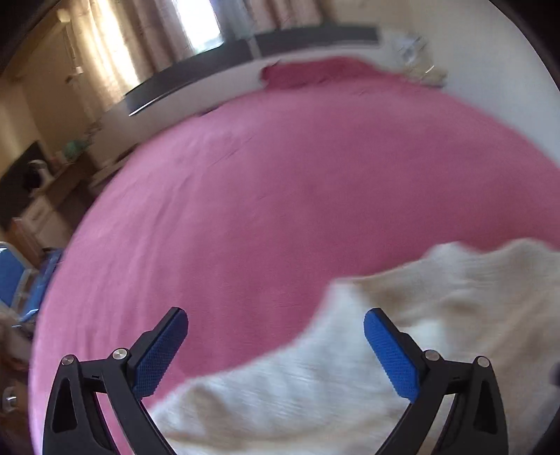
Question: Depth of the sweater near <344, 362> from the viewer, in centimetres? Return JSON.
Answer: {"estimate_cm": 11.6}

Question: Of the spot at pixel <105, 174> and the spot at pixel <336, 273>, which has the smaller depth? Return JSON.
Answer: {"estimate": "spot at pixel <336, 273>"}

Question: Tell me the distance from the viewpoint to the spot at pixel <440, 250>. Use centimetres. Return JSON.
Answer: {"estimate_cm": 13.4}

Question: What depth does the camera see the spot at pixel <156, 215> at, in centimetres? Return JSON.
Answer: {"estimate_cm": 32.2}

